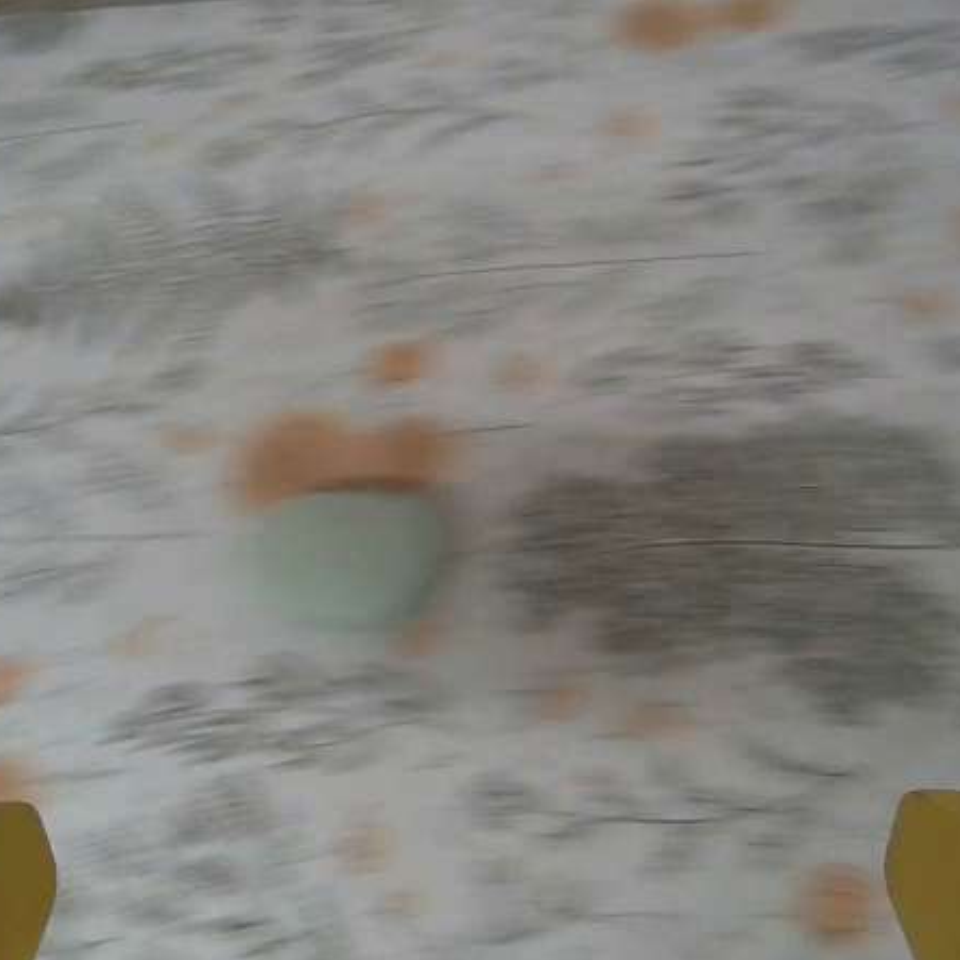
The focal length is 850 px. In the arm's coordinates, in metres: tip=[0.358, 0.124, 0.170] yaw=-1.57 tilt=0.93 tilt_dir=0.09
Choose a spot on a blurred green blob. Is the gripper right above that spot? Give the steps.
Blurred green blob: at (349, 556)
Where the gripper would land: (533, 908)
Error right in the image ≈ -0.050 m
Error up in the image ≈ 0.097 m
Image right, in the arm's axes = (cos(yaw), sin(yaw)) = (cos(-1.57), sin(-1.57)) = (0.001, -1.000)
Image up, in the arm's axes = (-sin(yaw), cos(yaw)) = (1.000, 0.001)
Move = error right * image right + error up * image up = -0.050 * (0.001, -1.000) + 0.097 * (1.000, 0.001) = (0.097, 0.050) m
Target = tip + move = (0.358, 0.124) + (0.097, 0.050) = (0.455, 0.174) m
Length of the move = sqrt(0.097^2 + 0.050^2) = 0.109 m
Lined up (within 0.02 m)? 0.109 >= 0.02, so no
